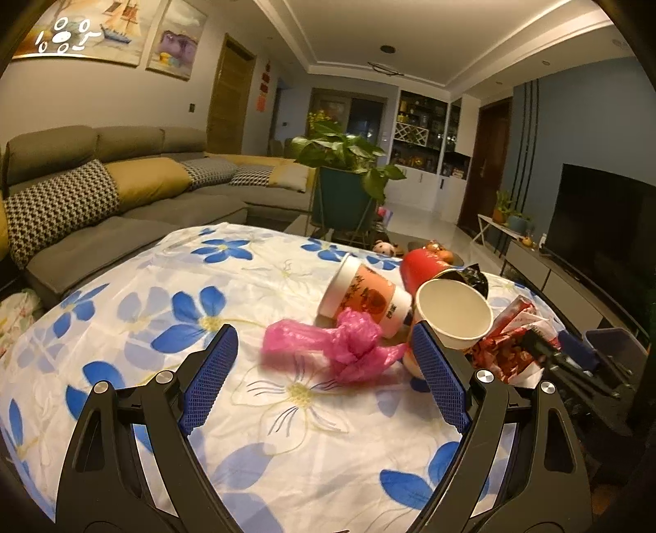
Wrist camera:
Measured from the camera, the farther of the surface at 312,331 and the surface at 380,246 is the surface at 380,246.
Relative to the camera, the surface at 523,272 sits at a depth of 167.1cm.
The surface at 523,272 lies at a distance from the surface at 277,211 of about 206.8cm.
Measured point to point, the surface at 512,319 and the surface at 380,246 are 56.1cm apart.
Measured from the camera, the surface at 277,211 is 154.5cm away.
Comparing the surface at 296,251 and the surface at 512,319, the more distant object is the surface at 296,251.
